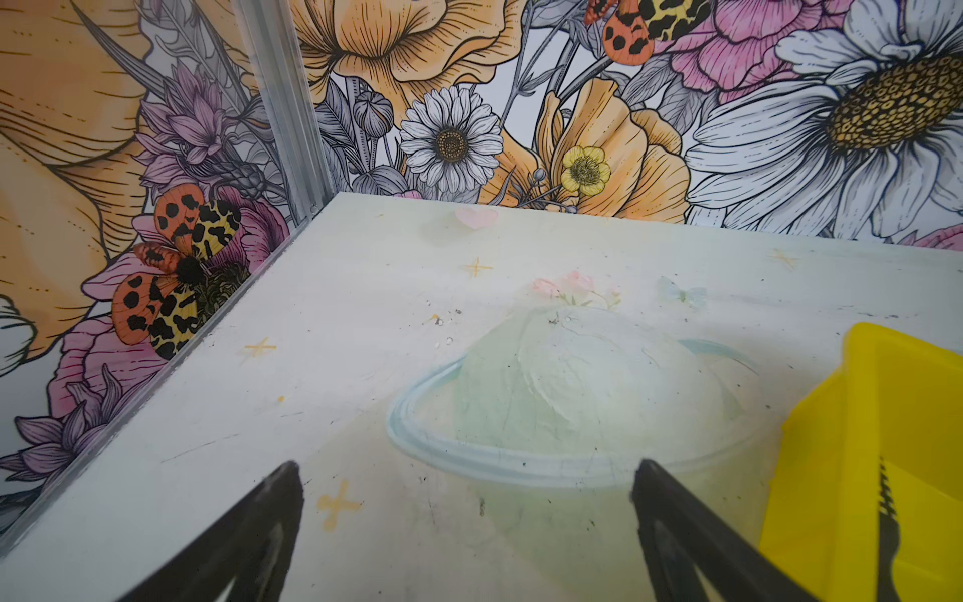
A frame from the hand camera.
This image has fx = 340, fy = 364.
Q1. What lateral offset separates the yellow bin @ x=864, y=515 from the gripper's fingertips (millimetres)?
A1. 140 mm right.

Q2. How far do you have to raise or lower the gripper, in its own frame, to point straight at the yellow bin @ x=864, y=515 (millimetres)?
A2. 33 mm down.

